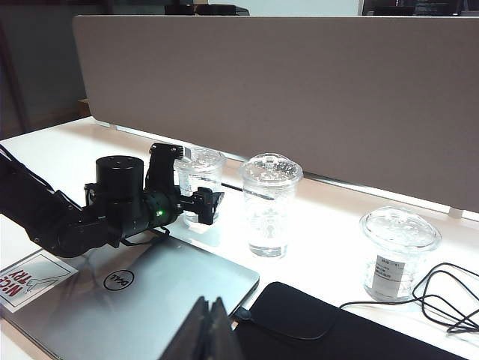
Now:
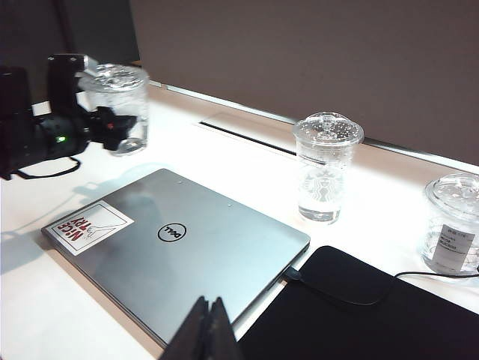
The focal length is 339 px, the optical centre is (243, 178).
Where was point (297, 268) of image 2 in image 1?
[247, 308]
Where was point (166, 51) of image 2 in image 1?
[114, 93]
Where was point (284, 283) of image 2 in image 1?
[235, 323]
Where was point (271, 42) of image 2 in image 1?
[217, 86]
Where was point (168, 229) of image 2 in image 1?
[115, 276]
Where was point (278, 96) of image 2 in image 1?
[226, 135]
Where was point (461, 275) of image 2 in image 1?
[399, 301]
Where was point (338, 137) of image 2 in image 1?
[280, 177]
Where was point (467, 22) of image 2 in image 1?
[387, 70]
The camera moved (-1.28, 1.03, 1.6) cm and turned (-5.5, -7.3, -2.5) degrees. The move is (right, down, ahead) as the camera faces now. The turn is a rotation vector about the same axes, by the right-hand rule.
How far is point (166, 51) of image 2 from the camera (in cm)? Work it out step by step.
Match in image 1: (114, 93)
Lens distortion: small
Corrected for the turn = (114, 93) rotated by (5.5, 7.3, 2.5) degrees = (163, 57)
Disparity in y = 57 − 51 = 6 px, too small to triangulate
Estimated depth ≈ 106.9 cm
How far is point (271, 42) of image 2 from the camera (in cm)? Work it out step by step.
Match in image 1: (217, 86)
Lens distortion: small
Corrected for the turn = (217, 86) rotated by (5.5, 7.3, 2.5) degrees = (265, 50)
Disparity in y = 50 − 42 = 8 px, too small to triangulate
Estimated depth ≈ 80.1 cm
